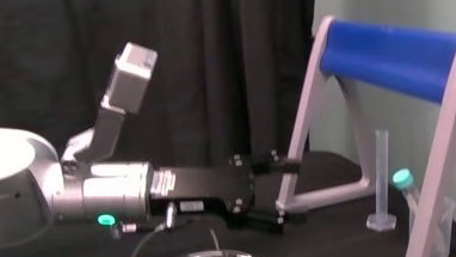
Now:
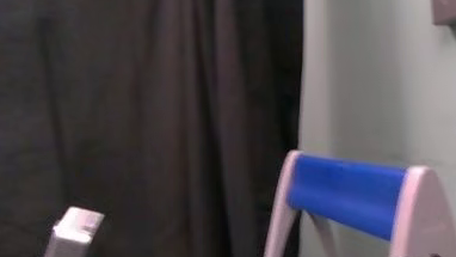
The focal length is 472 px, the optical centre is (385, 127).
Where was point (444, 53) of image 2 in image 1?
out of view
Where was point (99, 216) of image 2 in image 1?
[156, 55]
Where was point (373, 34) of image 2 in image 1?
out of view
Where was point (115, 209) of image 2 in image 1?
hidden
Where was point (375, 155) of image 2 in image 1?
hidden
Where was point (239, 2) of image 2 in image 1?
out of view
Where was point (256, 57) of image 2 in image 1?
out of view
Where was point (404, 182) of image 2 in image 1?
out of view
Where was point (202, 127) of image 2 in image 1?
out of view
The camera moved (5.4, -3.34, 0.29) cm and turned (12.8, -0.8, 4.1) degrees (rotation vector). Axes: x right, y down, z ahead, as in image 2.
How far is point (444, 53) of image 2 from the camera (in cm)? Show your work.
In image 1: out of view, so can't triangulate
Estimated depth ≈ 95.1 cm
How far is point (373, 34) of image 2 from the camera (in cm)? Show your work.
In image 1: out of view, so can't triangulate
Estimated depth ≈ 116.5 cm
